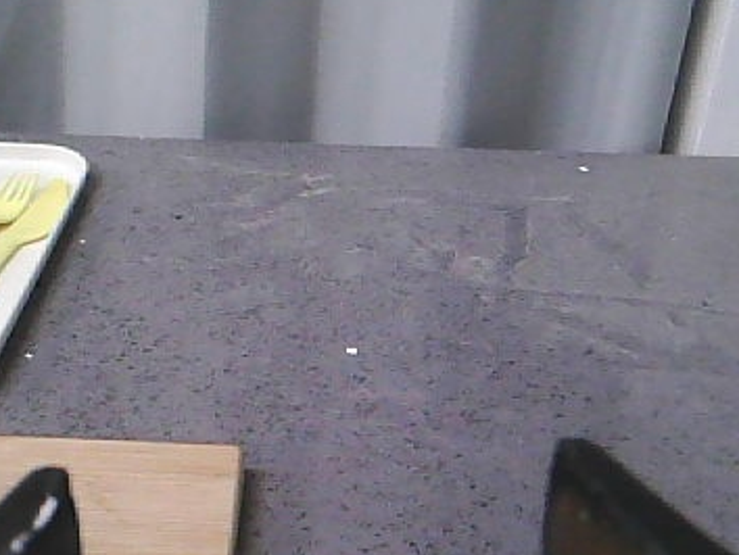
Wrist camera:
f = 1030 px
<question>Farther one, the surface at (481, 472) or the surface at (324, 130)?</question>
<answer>surface at (324, 130)</answer>
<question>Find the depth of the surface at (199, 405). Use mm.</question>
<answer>456</answer>
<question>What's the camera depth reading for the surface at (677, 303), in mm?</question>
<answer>559</answer>
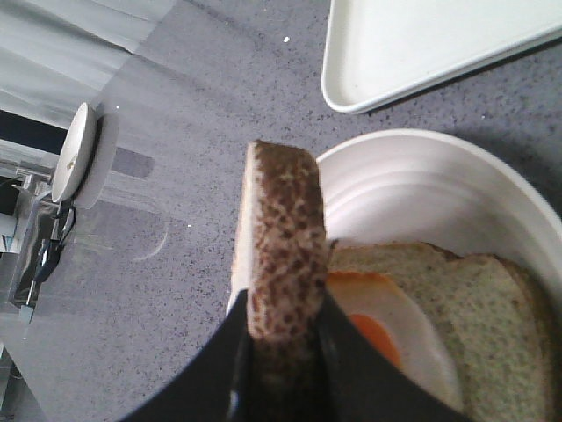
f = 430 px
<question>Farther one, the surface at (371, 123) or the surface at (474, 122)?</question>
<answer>surface at (371, 123)</answer>
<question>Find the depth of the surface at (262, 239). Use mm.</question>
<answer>92</answer>
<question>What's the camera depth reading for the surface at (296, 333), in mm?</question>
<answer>87</answer>
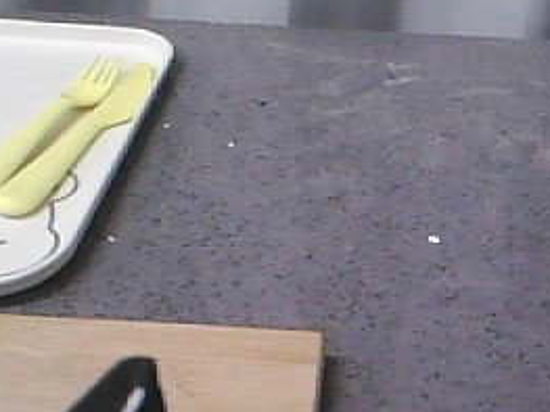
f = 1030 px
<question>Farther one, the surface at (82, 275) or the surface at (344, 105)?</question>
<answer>surface at (344, 105)</answer>
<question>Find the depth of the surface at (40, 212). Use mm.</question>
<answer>514</answer>
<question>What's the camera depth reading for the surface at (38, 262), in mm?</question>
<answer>468</answer>
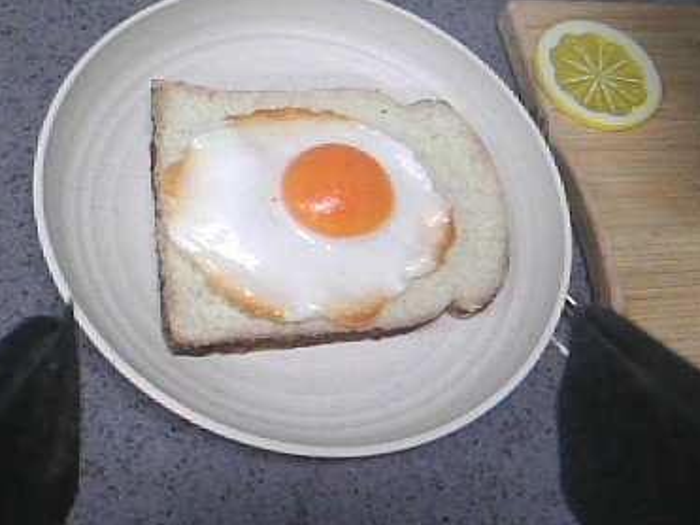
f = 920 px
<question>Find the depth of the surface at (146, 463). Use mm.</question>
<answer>303</answer>
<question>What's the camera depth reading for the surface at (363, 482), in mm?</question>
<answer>319</answer>
